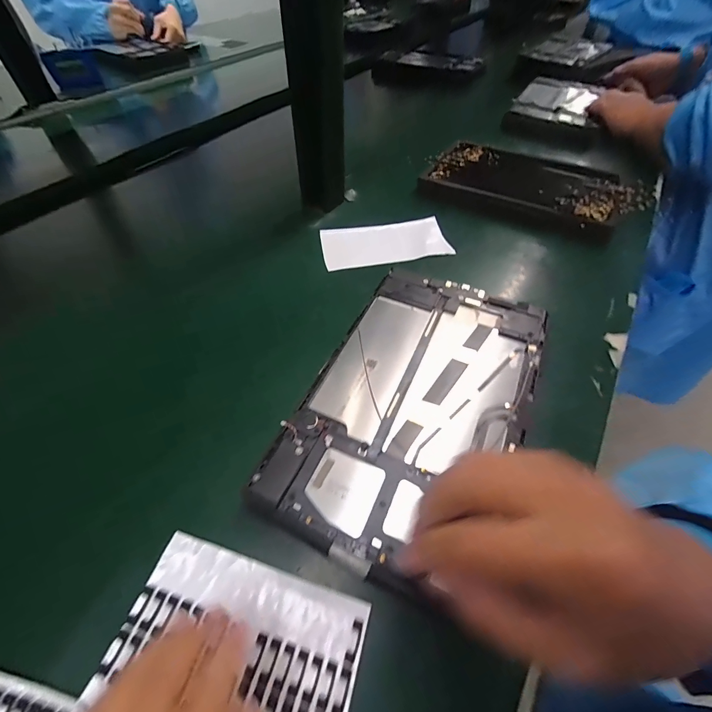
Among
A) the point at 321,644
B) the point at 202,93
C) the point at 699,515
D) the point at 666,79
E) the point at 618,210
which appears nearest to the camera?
the point at 699,515

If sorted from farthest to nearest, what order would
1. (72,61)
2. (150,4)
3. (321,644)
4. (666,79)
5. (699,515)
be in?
(150,4), (72,61), (666,79), (321,644), (699,515)

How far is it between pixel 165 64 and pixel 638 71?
3.373 feet

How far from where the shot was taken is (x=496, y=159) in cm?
51.0

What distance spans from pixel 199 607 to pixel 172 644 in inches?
2.64

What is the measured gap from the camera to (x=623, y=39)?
3.498 feet

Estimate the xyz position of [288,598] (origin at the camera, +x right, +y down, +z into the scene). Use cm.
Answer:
(-3.8, 13.9, 20.2)

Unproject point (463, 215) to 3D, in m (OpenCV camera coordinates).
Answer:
(0.144, -0.189, 0.475)

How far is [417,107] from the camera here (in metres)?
0.909

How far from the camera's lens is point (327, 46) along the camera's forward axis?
33.2 cm

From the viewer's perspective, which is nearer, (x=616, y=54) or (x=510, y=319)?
(x=510, y=319)

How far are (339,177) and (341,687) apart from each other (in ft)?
1.533

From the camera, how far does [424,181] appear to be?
0.482m

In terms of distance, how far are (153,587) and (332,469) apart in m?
0.122

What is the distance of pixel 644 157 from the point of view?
55.5cm

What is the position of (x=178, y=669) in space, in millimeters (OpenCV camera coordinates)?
(-67, 118, 133)

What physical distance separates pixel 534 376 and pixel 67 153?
1.006 meters

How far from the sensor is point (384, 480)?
0.220m

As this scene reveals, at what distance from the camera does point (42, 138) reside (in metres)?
0.715

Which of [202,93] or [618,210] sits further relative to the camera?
[202,93]

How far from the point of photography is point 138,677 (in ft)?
0.424

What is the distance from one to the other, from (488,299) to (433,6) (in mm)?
1640

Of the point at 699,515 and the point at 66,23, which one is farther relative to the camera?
the point at 66,23
